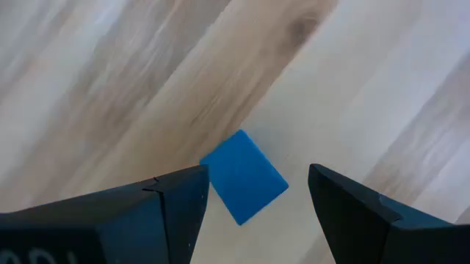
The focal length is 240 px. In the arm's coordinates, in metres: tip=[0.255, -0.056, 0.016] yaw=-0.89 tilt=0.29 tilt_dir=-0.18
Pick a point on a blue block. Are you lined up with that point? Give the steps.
Blue block: at (248, 182)
Where the gripper would land: (254, 171)
Gap right in the image ~ -0.003 m
Gap up in the image ~ -0.005 m
Image right, in the arm's axes = (cos(yaw), sin(yaw)) = (cos(-0.89), sin(-0.89)) = (0.629, -0.777)
Image up, in the arm's axes = (-sin(yaw), cos(yaw)) = (0.777, 0.629)
Move = gap right * image right + gap up * image up = -0.003 * (0.629, -0.777) + (-0.005) * (0.777, 0.629) = (-0.006, -0.001) m
New position = tip + move = (0.255, -0.056) + (-0.006, -0.001) = (0.249, -0.057) m
Distance to move = sqrt((-0.006)**2 + (-0.001)**2) = 0.006 m
Lined up (within 0.02 m)? 0.006 < 0.02, so yes
